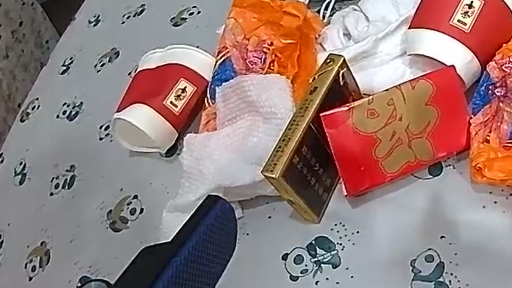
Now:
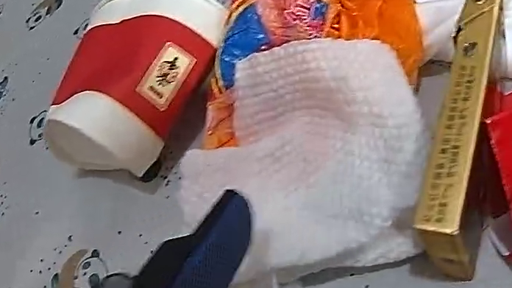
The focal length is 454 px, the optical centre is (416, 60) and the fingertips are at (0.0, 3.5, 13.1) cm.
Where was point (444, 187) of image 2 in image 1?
[278, 156]
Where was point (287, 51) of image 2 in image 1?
[236, 81]
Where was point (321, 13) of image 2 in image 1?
[264, 61]
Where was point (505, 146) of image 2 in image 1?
[332, 133]
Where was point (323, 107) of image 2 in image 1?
[254, 110]
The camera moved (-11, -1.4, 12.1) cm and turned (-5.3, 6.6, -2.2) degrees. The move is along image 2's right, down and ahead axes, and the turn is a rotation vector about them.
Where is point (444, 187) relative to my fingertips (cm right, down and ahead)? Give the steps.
In image 1: (278, 156)
Lens distortion: small
Without the rotation = (278, 156) rotated by (5.3, -6.6, 2.2) degrees = (218, 109)
Parallax in x = 218 - 444 = -226 px
Pixels from centre = 218 - 416 = -198 px
Depth = (focal length * move right - pixels from centre * move ahead) / parallax = (454 * (-11) - (-198) * 12.1) / (-226) = (-4994 - (-2395.8)) / (-226) = -2598.2 / (-226) = 11.5 cm
Right of the camera = (x - centre x) * depth / focal length = (444 - 416) * 11.5 / 454 = 0.7 cm
Down from the camera = (y - centre y) * depth / focal length = (187 - 60) * 11.5 / 454 = 3.2 cm
From the fingertips = (right, down, depth) - fingertips = (0.7, 3.2, 11.5) - (0.0, 3.5, 13.1) = (0.7, -0.3, -1.6) cm
Would closing now pinch that exact spot? yes
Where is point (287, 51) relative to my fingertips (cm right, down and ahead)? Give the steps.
In image 1: (236, 81)
Lens distortion: too large to triangulate
Estimated depth ~ 15.7 cm
Right of the camera = (x - centre x) * depth / focal length = (287 - 416) * 15.7 / 454 = -4.5 cm
Down from the camera = (y - centre y) * depth / focal length = (51 - 60) * 15.7 / 454 = -0.3 cm
From the fingertips = (right, down, depth) - fingertips = (-4.5, -0.3, 15.7) - (0.0, 3.5, 13.1) = (-4.5, -3.8, 2.6) cm
Would closing now pinch that exact spot? no
